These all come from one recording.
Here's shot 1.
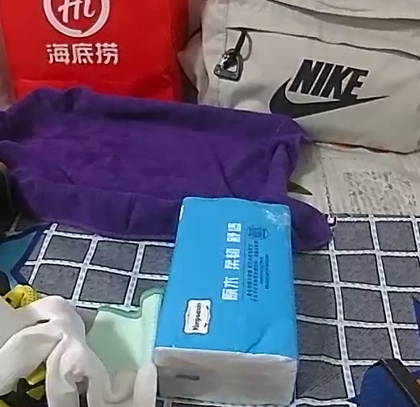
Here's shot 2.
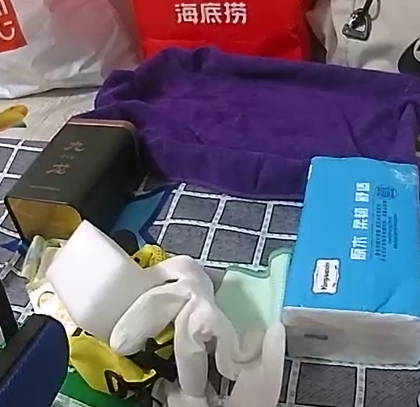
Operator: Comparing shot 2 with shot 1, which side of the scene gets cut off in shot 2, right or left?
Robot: right
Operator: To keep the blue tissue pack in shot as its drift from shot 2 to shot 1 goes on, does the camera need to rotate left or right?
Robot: left
